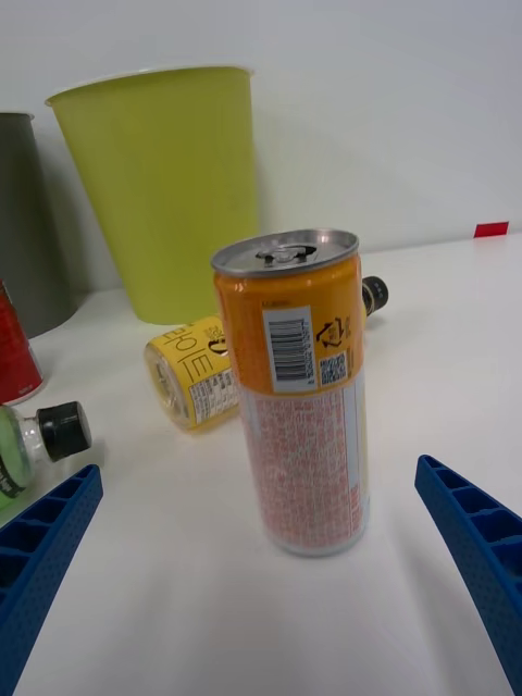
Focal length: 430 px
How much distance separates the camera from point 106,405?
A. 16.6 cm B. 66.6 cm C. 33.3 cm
C. 33.3 cm
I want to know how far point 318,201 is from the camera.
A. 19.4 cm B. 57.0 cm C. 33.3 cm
B. 57.0 cm
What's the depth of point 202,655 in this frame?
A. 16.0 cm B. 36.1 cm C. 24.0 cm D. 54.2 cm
A. 16.0 cm
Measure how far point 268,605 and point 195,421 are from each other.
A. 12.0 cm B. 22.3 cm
A. 12.0 cm
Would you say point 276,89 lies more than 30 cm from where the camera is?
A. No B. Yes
B. Yes
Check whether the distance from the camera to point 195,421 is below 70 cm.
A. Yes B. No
A. Yes
